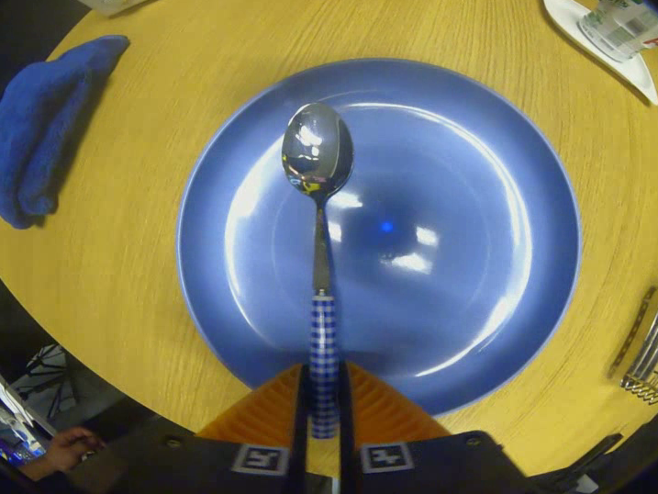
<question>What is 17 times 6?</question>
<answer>102</answer>
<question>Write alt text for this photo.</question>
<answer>A gripper holding a spoon over a plate on a table.</answer>
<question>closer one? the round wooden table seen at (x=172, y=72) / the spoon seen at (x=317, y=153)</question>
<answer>spoon</answer>
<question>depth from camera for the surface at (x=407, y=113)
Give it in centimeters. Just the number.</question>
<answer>14</answer>
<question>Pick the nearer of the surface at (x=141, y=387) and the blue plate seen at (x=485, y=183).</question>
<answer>blue plate seen at (x=485, y=183)</answer>
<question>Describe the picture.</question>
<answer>A gripper with orange fingers holds a metal spoon by its checked handle above a blue plate on a wooden table, with a blue cloth off to the left.</answer>
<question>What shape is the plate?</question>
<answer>Round</answer>
